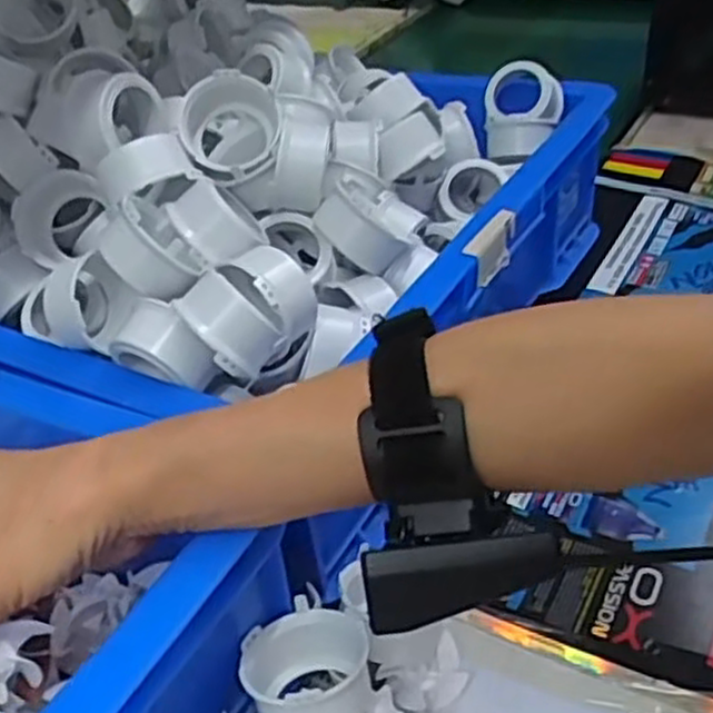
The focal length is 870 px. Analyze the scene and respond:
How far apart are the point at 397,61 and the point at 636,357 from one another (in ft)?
3.510

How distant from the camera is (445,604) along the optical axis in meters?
0.305

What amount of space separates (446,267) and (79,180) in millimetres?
204

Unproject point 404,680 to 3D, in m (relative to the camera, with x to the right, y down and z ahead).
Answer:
(0.022, 0.146, 0.394)

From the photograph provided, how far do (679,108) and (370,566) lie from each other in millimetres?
684

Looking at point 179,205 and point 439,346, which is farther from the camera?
point 179,205

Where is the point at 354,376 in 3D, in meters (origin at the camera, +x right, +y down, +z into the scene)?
(-0.001, 0.007, 0.304)

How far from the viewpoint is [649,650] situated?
0.401 metres

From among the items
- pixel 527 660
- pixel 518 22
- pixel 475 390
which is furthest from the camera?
pixel 518 22

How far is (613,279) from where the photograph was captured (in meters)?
0.641

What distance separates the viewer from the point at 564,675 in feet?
1.309

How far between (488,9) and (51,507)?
1.119m

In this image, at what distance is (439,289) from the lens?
0.453m

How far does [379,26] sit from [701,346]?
1027 mm

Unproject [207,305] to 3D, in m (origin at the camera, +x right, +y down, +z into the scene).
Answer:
(-0.067, -0.023, 0.389)

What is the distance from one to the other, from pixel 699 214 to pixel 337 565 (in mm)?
451

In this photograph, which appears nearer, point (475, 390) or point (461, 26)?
point (475, 390)

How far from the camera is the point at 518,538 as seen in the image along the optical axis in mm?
304

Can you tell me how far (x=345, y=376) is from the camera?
305mm

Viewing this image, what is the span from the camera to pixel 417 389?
291 mm

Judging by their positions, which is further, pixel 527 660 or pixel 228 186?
pixel 228 186

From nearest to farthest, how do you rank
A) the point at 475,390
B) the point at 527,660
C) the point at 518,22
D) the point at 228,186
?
the point at 475,390, the point at 527,660, the point at 228,186, the point at 518,22

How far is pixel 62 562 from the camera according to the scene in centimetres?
30.0
